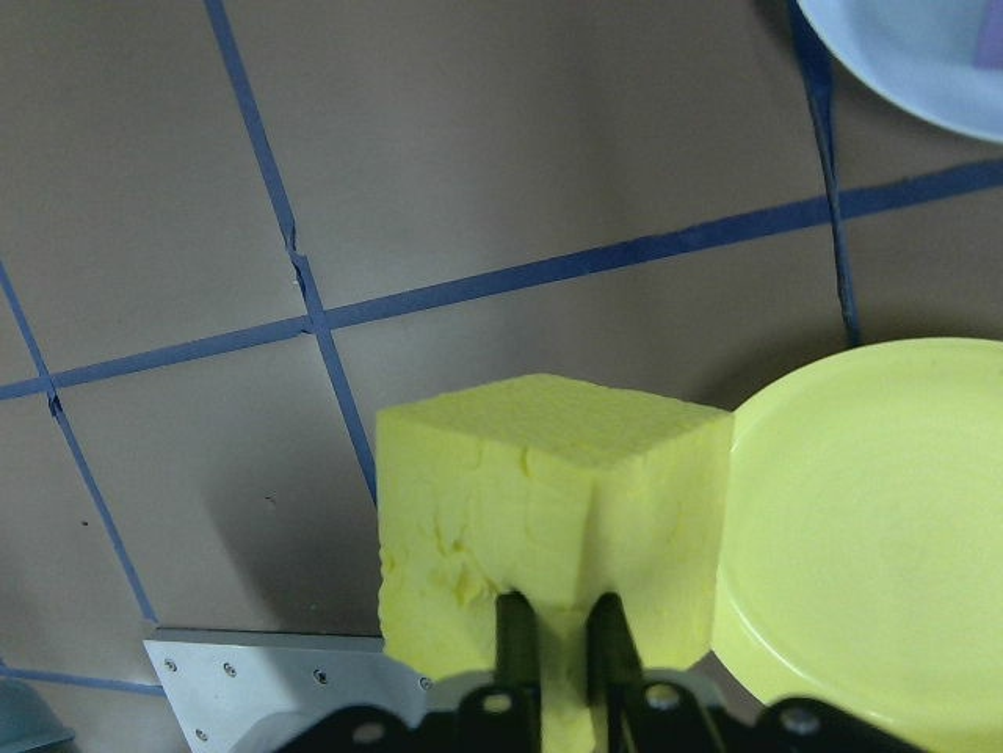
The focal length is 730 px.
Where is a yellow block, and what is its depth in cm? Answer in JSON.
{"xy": [550, 502], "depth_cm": 14.5}
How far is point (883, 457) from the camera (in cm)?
27.7
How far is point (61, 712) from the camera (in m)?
0.631
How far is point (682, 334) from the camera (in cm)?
29.8
